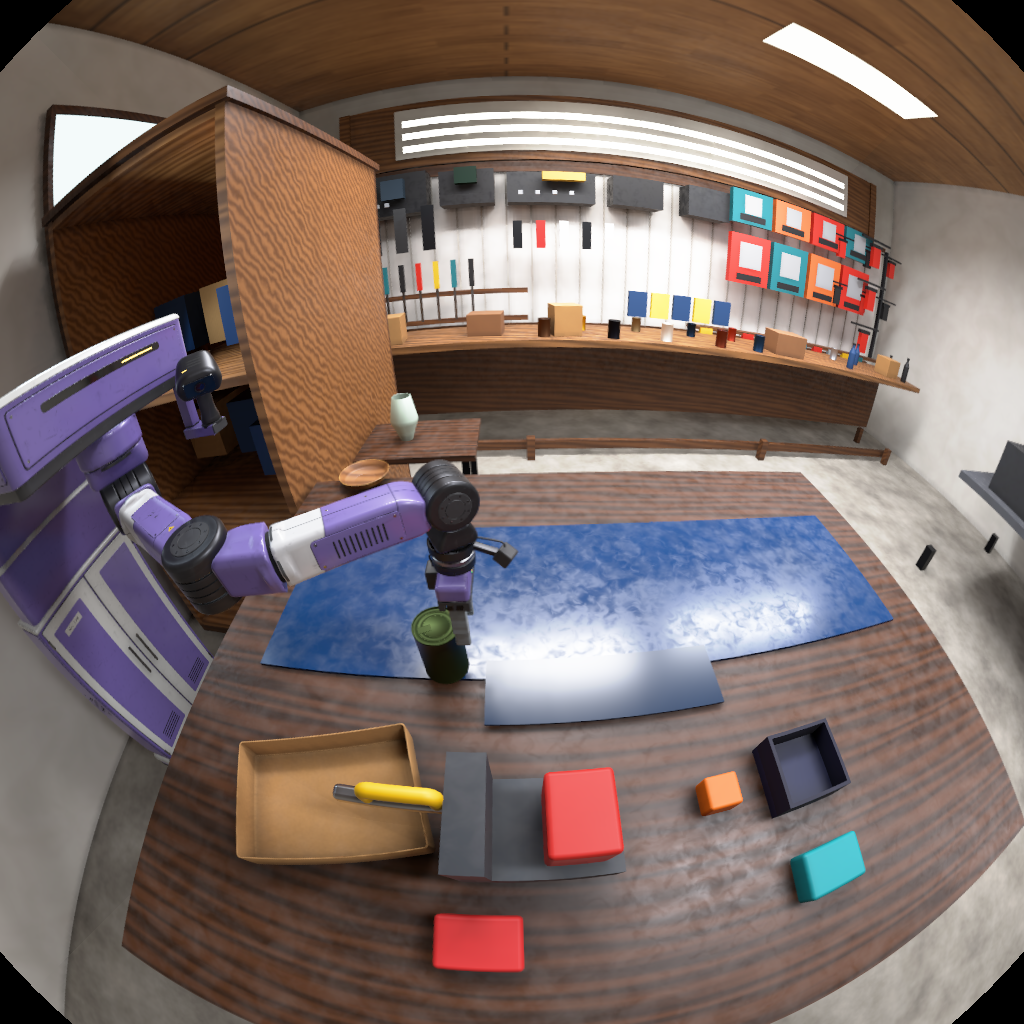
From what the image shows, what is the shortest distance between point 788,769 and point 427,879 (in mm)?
622

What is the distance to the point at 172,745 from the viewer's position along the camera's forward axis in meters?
0.934

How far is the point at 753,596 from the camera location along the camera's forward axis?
2.792 feet

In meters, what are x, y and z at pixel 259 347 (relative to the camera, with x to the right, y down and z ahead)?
(-0.741, -0.482, 0.967)

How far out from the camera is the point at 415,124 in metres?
2.227

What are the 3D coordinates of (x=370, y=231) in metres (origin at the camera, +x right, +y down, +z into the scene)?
(-0.765, -1.517, 1.744)

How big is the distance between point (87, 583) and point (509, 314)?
3441 mm

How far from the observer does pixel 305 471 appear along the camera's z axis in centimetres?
130.6

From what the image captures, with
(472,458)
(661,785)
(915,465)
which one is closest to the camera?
(661,785)

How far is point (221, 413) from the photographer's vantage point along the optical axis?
1.582 meters

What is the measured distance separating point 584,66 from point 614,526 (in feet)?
12.115

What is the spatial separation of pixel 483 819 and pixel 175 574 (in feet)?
1.503

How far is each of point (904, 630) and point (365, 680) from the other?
1.339m

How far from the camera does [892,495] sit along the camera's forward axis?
2.567m

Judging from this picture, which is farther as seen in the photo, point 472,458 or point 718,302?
point 718,302

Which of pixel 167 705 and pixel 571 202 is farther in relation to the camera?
pixel 571 202

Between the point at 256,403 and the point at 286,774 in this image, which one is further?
the point at 256,403

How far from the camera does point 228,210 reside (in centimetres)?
67.8

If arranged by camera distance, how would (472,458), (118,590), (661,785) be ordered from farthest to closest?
1. (472,458)
2. (118,590)
3. (661,785)

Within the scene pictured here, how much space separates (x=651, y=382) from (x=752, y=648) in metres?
2.965

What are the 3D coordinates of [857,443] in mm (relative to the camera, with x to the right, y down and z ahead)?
(3947, -783, 3425)

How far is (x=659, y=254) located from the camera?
292.6cm

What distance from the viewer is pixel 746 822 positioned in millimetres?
451
